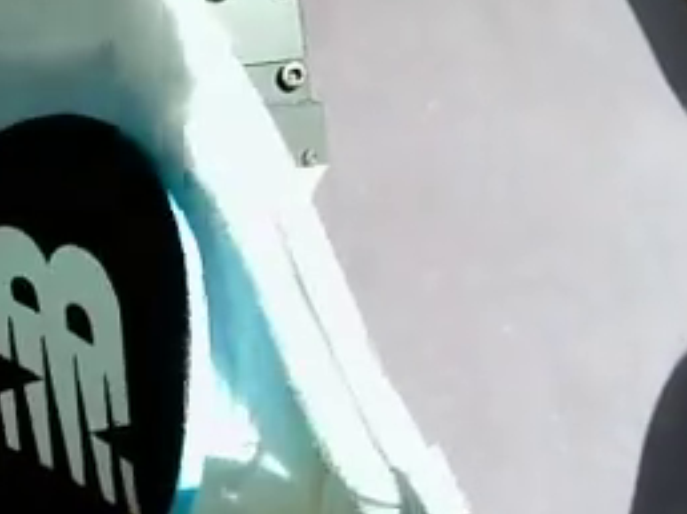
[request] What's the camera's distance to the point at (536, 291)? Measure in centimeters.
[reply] 19.4
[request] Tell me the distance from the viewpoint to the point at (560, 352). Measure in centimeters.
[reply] 19.4
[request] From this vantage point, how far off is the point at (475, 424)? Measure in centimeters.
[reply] 17.6
